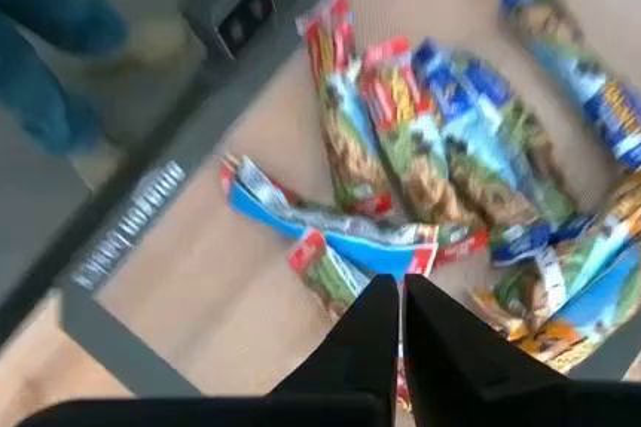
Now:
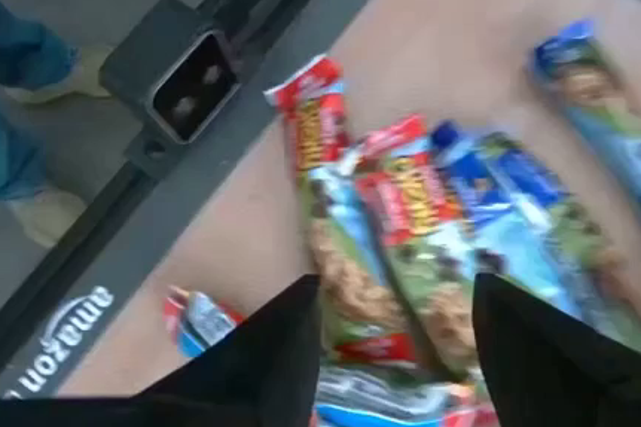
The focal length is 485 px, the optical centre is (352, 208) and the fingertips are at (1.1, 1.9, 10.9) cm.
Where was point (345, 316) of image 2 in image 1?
[348, 180]
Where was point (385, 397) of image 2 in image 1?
[374, 232]
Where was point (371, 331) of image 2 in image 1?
[365, 190]
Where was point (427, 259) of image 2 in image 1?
[408, 141]
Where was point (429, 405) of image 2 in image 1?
[403, 238]
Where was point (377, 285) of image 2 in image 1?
[370, 158]
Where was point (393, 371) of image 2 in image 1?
[380, 218]
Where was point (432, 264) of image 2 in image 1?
[411, 144]
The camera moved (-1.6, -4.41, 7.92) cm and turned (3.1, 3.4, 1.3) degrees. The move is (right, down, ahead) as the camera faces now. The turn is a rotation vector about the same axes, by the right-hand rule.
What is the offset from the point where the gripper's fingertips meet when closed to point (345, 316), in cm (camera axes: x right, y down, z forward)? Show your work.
Same point in image 1: (348, 180)
Lens distortion: small
Without the rotation = (348, 180) rotated by (-3.1, -3.4, -1.3) degrees = (319, 207)
Parallax in y = 207 - 316 = -109 px
Pixels from centre = 207 - 208 = -1 px
Depth = (focal length × move down - pixels from centre × move ahead) / parallax = (485 × (-4.41) - (-1) × 7.92) / (-109) = (-2138.85 - (-7.92)) / (-109) = -2130.93 / (-109) = 19.5 cm
Right of the camera = (x - centre x) × depth / focal length = (345 - 352) × 19.5 / 485 = -0.3 cm
Down from the camera = (y - centre y) × depth / focal length = (316 - 208) × 19.5 / 485 = 4.3 cm
From the fingertips = (right, down, depth) - fingertips = (-0.3, 4.3, 19.5) - (1.1, 1.9, 10.9) = (-1.4, 2.4, 8.6) cm
Would the fingertips close on that exact spot? no
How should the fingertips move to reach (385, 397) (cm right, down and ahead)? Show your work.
Same point in image 1: (374, 232)
Lens distortion: small
Without the rotation = (374, 232) rotated by (-3.1, -3.4, -1.3) degrees = (346, 258)
Parallax in y = 258 - 397 = -139 px
Pixels from centre = 258 - 208 = 50 px
Depth = (focal length × move down - pixels from centre × move ahead) / parallax = (485 × (-4.41) - 50 × 7.92) / (-139) = (-2138.85 - 396) / (-139) = -2534.85 / (-139) = 18.2 cm
Right of the camera = (x - centre x) × depth / focal length = (385 - 352) × 18.2 / 485 = 1.2 cm
Down from the camera = (y - centre y) × depth / focal length = (397 - 208) × 18.2 / 485 = 7.1 cm
From the fingertips = (right, down, depth) - fingertips = (1.2, 7.1, 18.2) - (1.1, 1.9, 10.9) = (0.1, 5.2, 7.3) cm
Would the fingertips close on that exact spot? no
